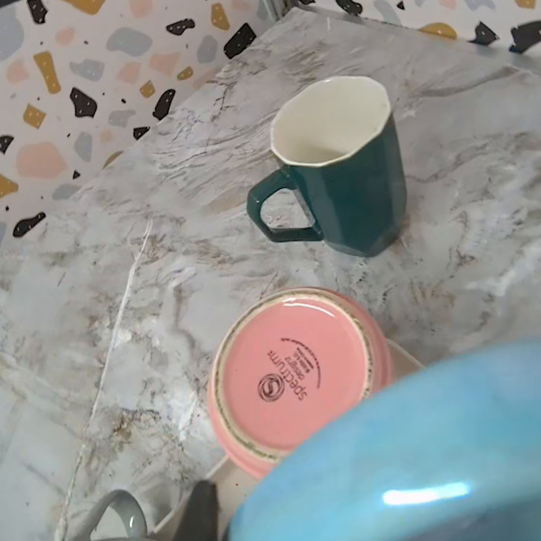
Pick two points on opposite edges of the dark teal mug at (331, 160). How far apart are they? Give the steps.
True size: about 8.8 cm
Endpoints: (272, 151), (403, 173)
Size in pixels = sqrt((403 - 272)^2 + (173 - 151)^2) = 133 px
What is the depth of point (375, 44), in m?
0.554
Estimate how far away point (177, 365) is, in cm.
39.4
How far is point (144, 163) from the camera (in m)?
0.600
